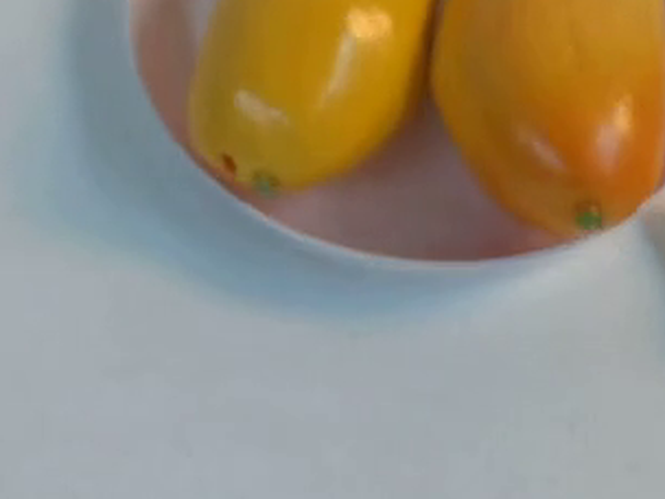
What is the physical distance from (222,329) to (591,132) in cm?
11.7

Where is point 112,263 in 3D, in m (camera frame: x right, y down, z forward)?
(-0.064, 0.004, 0.385)

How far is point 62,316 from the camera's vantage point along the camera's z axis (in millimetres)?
377

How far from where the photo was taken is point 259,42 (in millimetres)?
350

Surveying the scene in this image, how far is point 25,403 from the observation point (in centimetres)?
36.5

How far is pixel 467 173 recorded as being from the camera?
38.6 centimetres

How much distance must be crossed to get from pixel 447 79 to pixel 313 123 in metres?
0.038

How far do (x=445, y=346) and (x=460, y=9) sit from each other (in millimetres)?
93

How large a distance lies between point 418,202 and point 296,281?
0.139 ft

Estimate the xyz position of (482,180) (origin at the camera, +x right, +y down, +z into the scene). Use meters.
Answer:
(0.041, -0.019, 0.357)

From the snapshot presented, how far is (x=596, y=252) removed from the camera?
38.0cm

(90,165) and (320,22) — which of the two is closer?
(320,22)

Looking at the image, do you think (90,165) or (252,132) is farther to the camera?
(90,165)

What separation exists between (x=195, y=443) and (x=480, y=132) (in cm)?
11.3

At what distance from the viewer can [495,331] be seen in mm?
370

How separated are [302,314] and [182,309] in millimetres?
34

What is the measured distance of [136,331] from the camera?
374mm

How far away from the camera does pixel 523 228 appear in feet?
1.235

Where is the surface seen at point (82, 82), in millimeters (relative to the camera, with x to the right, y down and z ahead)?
(-79, -53, 416)

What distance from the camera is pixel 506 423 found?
1.170 feet
